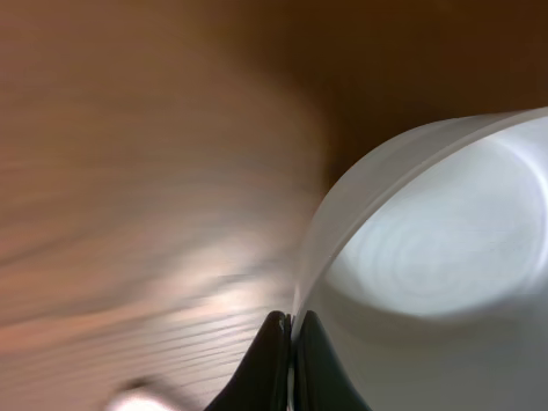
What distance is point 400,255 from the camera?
0.491ft

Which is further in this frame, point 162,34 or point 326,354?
point 162,34

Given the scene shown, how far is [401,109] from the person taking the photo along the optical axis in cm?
13.9

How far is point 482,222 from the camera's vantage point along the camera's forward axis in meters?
0.143

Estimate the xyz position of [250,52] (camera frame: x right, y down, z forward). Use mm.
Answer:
(-8, -56, 137)

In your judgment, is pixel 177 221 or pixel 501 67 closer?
pixel 501 67

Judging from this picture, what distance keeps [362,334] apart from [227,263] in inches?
2.50

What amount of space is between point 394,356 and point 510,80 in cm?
11.2

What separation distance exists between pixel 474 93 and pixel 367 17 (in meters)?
0.048

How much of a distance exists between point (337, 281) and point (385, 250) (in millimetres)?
23

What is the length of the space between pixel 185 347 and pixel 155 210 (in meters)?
0.071

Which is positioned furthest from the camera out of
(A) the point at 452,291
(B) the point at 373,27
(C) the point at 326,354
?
(A) the point at 452,291

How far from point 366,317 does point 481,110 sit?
0.092 meters

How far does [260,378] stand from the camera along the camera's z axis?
6.5cm

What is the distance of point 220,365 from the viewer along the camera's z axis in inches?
7.28

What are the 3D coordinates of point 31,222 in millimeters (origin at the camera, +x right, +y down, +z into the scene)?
(-105, 8, 167)

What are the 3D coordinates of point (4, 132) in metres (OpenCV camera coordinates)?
(-0.108, -0.029, 0.154)

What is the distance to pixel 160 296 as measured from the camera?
17.5cm

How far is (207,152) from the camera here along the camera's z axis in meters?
0.150

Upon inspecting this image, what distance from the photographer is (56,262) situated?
0.173 metres

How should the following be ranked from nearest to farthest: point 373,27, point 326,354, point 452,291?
point 326,354 < point 373,27 < point 452,291

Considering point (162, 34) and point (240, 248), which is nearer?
point (162, 34)

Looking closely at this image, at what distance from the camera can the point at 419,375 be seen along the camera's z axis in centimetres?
14.0
